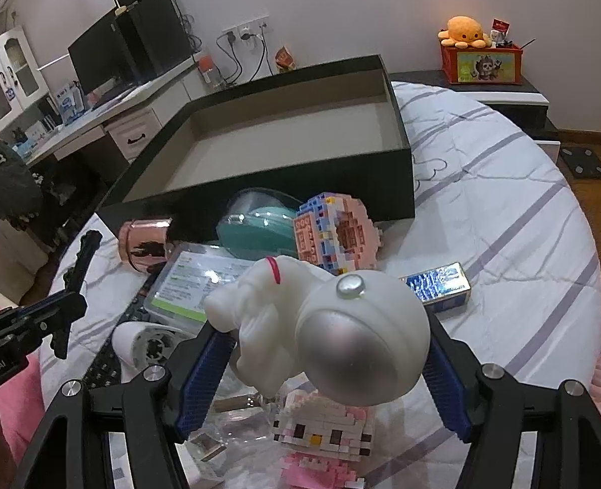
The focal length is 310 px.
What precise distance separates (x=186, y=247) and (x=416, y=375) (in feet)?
0.57

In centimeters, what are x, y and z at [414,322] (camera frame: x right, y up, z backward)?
(3.3, -2.3, -8.3)

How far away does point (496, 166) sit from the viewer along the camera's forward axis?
0.694ft

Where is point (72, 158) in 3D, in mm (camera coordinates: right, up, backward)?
(-1459, 518, -1515)

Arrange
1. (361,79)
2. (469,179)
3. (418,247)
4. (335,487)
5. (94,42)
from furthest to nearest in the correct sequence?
(94,42)
(361,79)
(469,179)
(418,247)
(335,487)

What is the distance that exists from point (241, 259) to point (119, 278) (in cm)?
15.7

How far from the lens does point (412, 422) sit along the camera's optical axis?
12.0cm

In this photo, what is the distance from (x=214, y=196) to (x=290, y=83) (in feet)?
0.76

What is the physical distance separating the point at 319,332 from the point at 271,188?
13.1 cm

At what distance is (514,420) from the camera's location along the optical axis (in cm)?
5.0

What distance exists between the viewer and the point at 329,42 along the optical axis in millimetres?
1175

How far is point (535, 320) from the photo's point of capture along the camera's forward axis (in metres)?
0.13

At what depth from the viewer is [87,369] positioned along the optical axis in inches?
7.06

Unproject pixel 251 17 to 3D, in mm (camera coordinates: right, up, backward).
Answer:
(-244, 1036, -1137)

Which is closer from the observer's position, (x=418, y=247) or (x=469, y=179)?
(x=418, y=247)

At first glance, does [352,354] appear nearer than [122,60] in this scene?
Yes

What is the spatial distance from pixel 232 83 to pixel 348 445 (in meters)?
1.63

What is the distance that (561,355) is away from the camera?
110mm

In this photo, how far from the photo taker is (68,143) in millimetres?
1202

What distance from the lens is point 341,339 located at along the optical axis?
0.08m

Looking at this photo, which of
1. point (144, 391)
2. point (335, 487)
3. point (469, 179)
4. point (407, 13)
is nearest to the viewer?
point (144, 391)

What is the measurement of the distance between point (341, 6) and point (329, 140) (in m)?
1.17

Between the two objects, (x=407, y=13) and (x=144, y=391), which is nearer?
(x=144, y=391)
